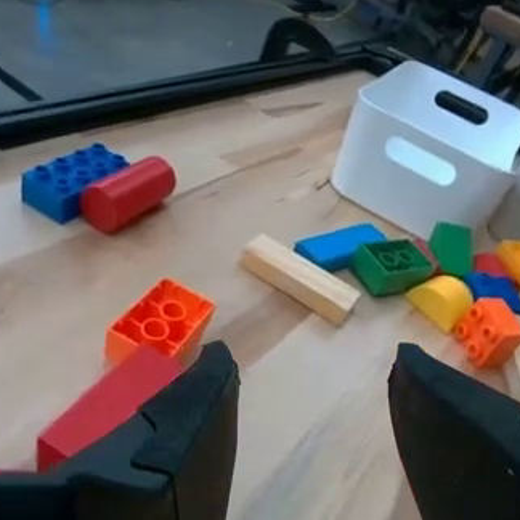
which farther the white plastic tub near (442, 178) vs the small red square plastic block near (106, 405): white plastic tub
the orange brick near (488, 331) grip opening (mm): 37
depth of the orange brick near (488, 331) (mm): 321
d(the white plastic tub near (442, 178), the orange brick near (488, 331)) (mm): 137
